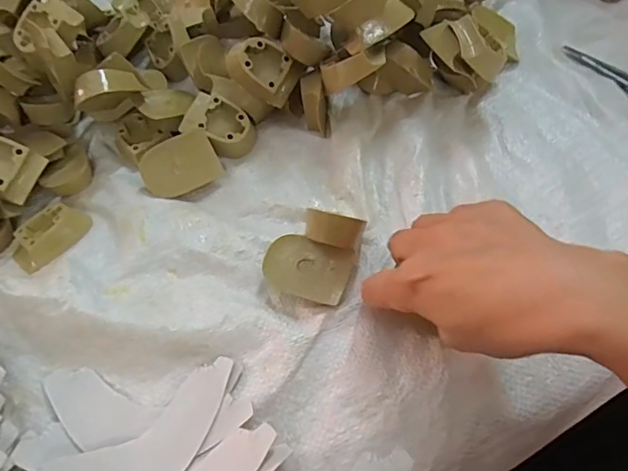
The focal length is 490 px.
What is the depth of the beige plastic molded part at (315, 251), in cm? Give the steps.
Edges: (323, 210), (298, 297)
Actual span ≈ 5.9 cm
Span in the image = sqrt((323 - 298)^2 + (297 - 210)^2) = 91 px
Distance = focal length * actual span / span in the image = 490 * 5.9 / 91 = 31.8 cm
